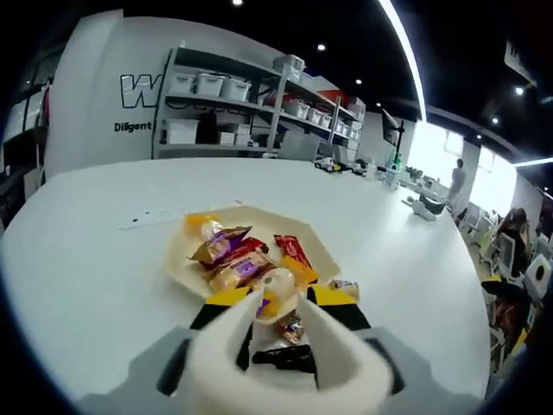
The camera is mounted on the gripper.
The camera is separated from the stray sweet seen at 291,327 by 14 centimeters.
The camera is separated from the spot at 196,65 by 159 centimeters.
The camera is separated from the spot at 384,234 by 38 centimeters.
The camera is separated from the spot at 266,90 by 254 centimeters.
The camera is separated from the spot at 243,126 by 225 centimeters.
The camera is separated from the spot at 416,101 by 308 centimeters.
